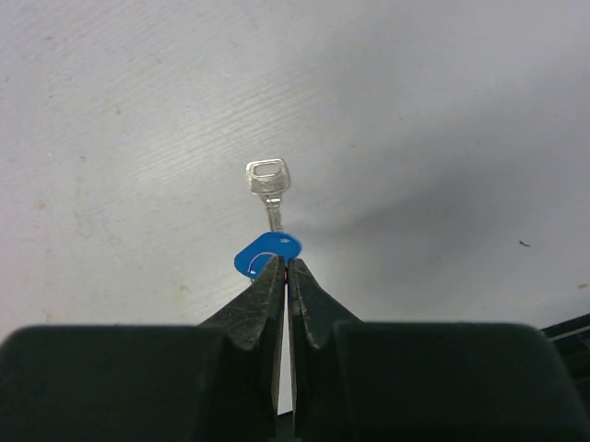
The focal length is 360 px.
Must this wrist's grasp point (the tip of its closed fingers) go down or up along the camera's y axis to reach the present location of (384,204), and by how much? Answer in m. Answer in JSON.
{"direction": "up", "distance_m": 0.027}

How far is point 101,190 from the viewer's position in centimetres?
22.5

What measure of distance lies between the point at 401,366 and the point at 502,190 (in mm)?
201

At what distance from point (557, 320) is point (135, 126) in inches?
10.78

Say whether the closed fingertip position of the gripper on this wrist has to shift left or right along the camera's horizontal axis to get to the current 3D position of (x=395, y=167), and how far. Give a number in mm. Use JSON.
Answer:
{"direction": "right", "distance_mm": 60}

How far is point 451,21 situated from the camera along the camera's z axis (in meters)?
0.186

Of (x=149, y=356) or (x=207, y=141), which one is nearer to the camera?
(x=149, y=356)

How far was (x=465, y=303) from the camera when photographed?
214 millimetres

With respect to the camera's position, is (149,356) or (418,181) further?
(418,181)

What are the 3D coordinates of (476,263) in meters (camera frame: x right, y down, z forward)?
(0.106, 0.026, 0.209)

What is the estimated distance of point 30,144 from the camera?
224mm

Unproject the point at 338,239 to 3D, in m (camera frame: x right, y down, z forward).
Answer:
(0.027, 0.012, 0.215)

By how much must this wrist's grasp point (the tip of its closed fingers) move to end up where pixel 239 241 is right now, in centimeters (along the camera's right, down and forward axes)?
(-3.0, -0.5, 7.2)

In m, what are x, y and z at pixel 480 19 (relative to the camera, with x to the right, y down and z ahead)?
(0.096, -0.103, 0.184)

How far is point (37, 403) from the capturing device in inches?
1.15

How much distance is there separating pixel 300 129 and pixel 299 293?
12.5 centimetres

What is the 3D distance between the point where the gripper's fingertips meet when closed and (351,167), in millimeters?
83

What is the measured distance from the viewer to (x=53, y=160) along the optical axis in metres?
0.224

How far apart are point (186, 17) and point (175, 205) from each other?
107mm

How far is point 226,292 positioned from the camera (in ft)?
0.752

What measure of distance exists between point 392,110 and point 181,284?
165mm

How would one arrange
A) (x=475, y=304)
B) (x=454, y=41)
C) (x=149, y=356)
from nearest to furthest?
(x=149, y=356) < (x=454, y=41) < (x=475, y=304)

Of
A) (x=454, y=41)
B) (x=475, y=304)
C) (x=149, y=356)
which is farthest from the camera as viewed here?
(x=475, y=304)

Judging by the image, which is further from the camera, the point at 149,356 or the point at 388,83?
the point at 388,83

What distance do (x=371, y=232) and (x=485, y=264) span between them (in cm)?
6.8

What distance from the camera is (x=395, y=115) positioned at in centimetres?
19.8

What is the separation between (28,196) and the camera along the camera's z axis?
9.09 inches
